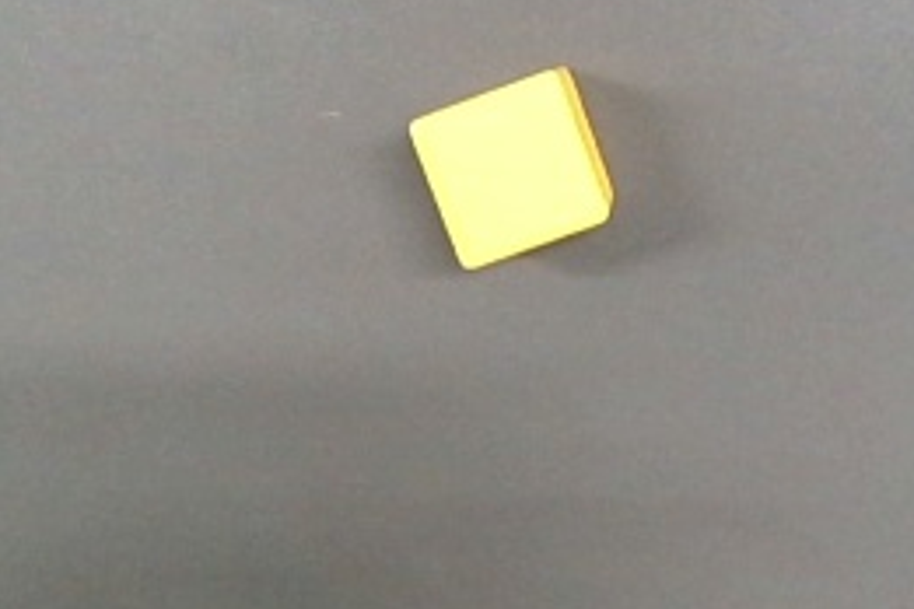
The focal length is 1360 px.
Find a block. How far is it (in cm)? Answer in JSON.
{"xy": [509, 152], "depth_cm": 42.3}
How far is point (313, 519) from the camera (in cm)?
51.1
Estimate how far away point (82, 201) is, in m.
0.49
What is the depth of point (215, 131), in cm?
48.2
